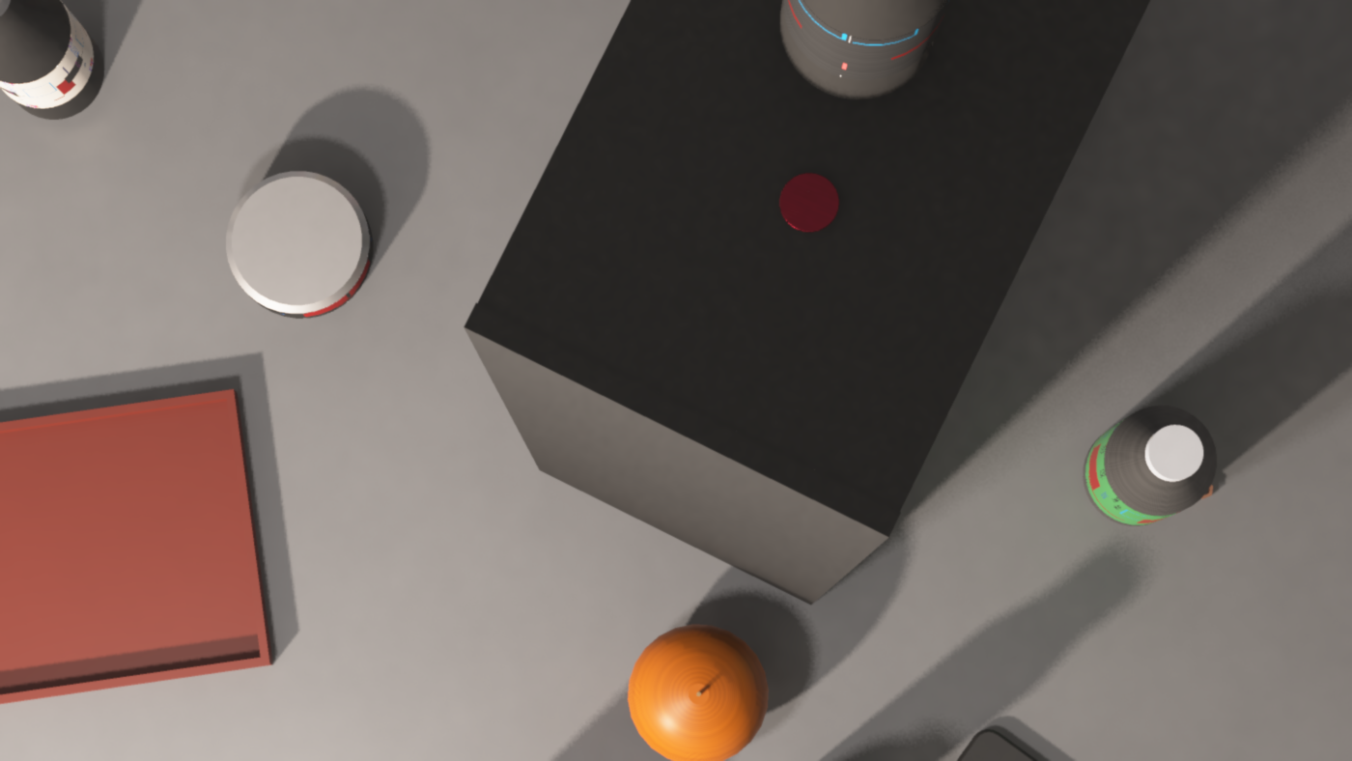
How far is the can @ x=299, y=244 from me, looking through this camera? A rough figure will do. Maybe 7 ft.
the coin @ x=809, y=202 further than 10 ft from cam no
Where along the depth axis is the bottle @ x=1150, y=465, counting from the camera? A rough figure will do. Depth: 6 ft.
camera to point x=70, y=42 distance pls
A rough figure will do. It's 6 ft away.
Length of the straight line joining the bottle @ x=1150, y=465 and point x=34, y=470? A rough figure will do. That's roughly 2 ft.
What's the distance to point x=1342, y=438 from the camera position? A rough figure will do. 7 ft.
